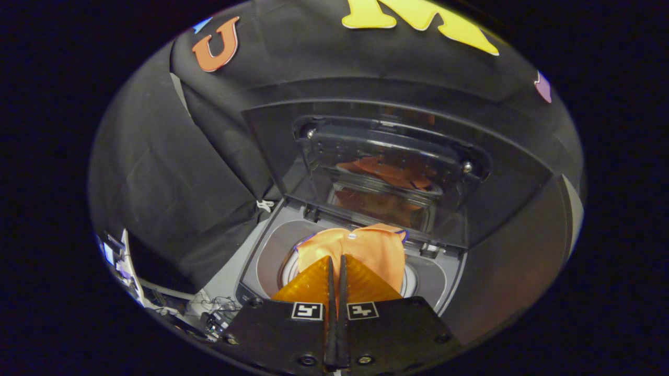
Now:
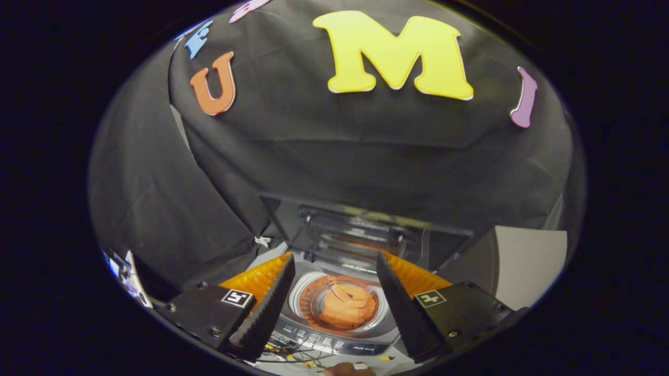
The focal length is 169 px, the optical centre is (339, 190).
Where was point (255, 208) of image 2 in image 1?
[257, 167]
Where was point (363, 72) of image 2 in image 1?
[381, 13]
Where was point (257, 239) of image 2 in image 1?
[259, 203]
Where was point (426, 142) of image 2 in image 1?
[457, 86]
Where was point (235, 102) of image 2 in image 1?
[236, 54]
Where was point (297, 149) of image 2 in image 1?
[304, 91]
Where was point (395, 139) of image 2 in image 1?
[422, 79]
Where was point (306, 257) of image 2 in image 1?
[307, 214]
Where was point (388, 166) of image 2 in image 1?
hidden
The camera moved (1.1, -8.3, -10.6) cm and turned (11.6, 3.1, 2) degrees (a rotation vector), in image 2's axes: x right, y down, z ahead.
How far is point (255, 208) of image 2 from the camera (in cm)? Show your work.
In image 1: (257, 167)
Lens distortion: too large to triangulate
Depth by eye ~ 110.3 cm
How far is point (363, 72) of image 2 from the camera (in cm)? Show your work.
In image 1: (381, 13)
Lens distortion: too large to triangulate
Depth by eye ~ 30.7 cm
